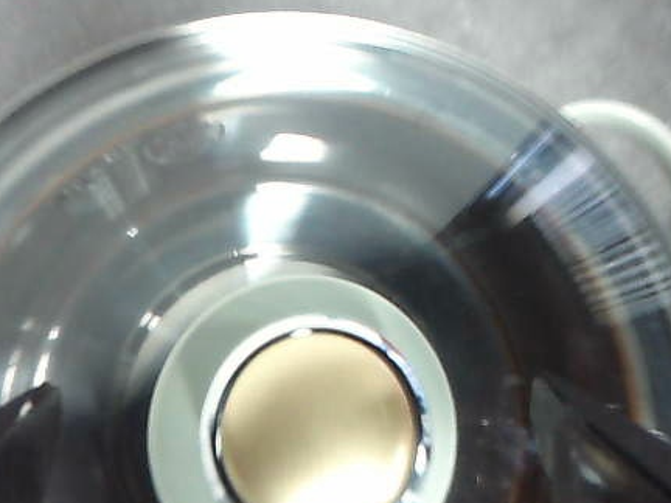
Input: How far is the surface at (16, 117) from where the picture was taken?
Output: 19.5 centimetres
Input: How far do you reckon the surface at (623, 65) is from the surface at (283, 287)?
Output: 30.3 centimetres
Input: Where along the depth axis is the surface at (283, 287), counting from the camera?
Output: 16.3 centimetres
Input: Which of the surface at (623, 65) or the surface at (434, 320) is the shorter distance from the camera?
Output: The surface at (434, 320)
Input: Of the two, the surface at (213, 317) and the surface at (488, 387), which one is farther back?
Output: The surface at (488, 387)
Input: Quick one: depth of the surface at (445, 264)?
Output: 29.2 centimetres
